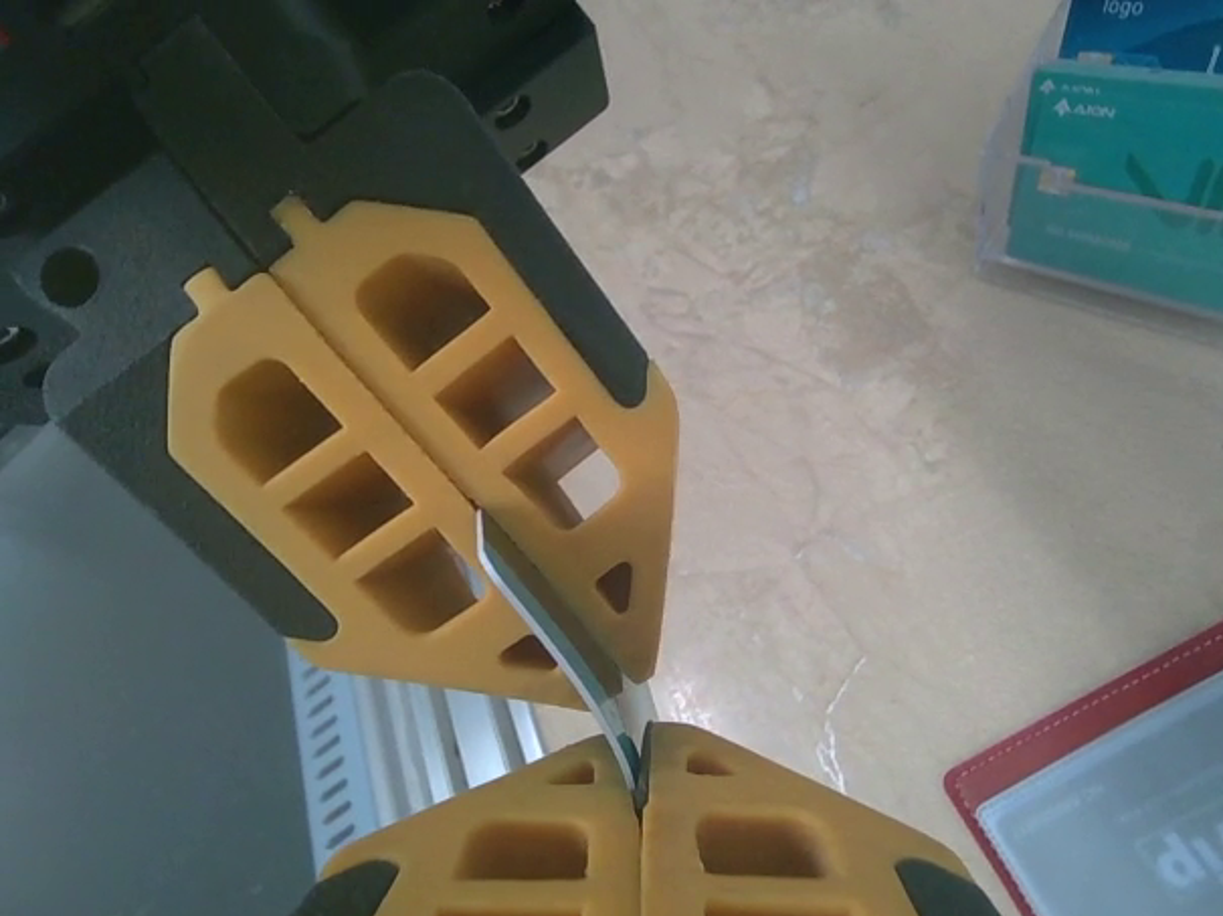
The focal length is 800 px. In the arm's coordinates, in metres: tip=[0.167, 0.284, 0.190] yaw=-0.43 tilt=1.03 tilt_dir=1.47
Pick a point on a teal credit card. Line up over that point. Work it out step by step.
Teal credit card: pixel (1157, 176)
Spot straight below the gripper: (939, 842)
Offset right in the picture ≈ 0.100 m
Offset up in the picture ≈ 0.180 m
Picture right, in the arm's axes = (cos(yaw), sin(yaw)) = (cos(-0.43), sin(-0.43)) = (0.909, -0.417)
Picture up, in the arm's axes = (-sin(yaw), cos(yaw)) = (0.417, 0.909)
Move = offset right × picture right + offset up × picture up = 0.100 × (0.909, -0.417) + 0.180 × (0.417, 0.909) = (0.166, 0.122) m
New position = tip + move = (0.167, 0.284) + (0.166, 0.122) = (0.333, 0.406) m
Length of the move = √(0.166² + 0.122²) = 0.206 m
Already lined up (within 0.02 m)? 0.206 ≥ 0.02, so no
